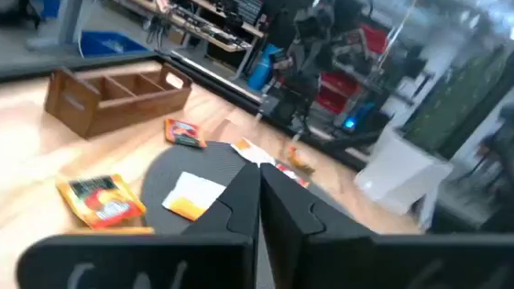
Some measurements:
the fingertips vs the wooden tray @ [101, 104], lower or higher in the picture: lower
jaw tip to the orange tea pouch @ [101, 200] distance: 23.6 cm
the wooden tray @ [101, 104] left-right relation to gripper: left
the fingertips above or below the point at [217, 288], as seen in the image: above
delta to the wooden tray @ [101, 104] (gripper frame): 17.4 cm left, 4.3 cm down, 25.6 cm forward
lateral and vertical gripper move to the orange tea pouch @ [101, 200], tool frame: 14.1 cm left, 11.3 cm down
